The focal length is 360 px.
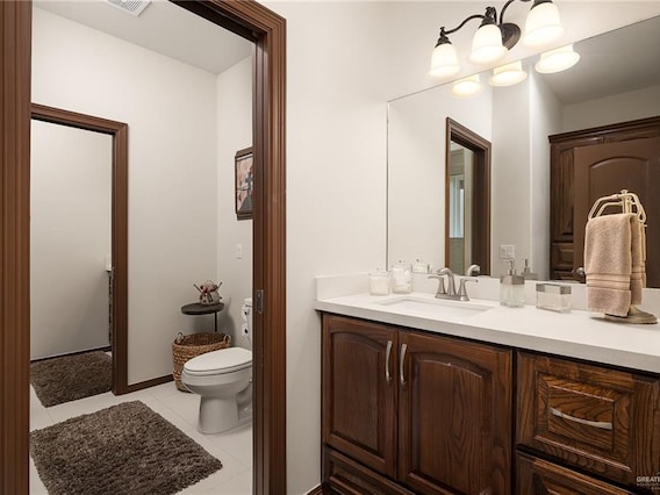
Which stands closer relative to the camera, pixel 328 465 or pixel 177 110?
pixel 328 465

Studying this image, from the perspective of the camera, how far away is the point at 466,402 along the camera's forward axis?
118cm

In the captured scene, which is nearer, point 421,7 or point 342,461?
point 342,461

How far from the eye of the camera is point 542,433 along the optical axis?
3.37 ft

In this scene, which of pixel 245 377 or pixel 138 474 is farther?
pixel 245 377

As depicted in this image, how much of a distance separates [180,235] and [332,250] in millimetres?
1888

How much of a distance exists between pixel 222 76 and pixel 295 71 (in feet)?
6.62

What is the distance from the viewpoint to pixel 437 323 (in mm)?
1242

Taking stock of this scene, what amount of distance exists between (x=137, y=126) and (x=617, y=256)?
10.1 ft

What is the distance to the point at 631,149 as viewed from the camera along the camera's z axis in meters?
1.35

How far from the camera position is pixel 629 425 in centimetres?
90

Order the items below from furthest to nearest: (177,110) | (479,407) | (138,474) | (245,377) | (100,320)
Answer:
(100,320) > (177,110) > (245,377) > (138,474) > (479,407)

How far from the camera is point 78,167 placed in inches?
137

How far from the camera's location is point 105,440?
2.09 m

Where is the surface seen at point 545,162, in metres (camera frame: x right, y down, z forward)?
(0.93, -0.37, 1.56)

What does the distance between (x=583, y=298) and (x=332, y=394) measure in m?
1.10

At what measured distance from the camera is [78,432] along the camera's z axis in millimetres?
2172

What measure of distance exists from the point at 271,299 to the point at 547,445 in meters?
1.02

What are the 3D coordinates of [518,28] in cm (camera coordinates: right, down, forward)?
(83, -96, 159)

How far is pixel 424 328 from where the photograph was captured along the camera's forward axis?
1282 mm

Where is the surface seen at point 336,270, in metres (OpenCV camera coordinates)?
(0.03, 0.11, 1.74)

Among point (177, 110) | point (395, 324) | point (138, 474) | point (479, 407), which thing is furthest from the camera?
point (177, 110)

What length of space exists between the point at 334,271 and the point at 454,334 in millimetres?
681
